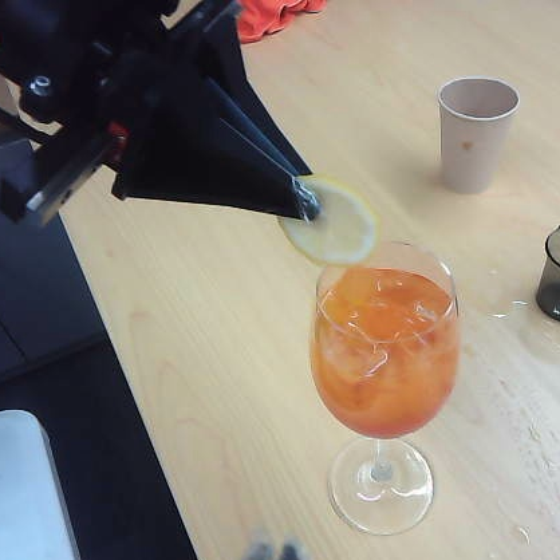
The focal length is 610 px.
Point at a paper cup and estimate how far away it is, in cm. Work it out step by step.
Pixel: (477, 103)
Endpoints: (478, 77), (478, 192)
Size in pixels = 192 - 77 = 115 px
Actual size ~ 11.0 cm
Depth = focal length * actual size / size in pixels = 610 * 11.0 / 115 = 58.3 cm
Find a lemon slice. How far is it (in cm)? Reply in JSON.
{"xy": [340, 237], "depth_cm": 27.0}
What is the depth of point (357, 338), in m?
0.28
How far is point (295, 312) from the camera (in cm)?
53.7
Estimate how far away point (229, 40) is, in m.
0.26
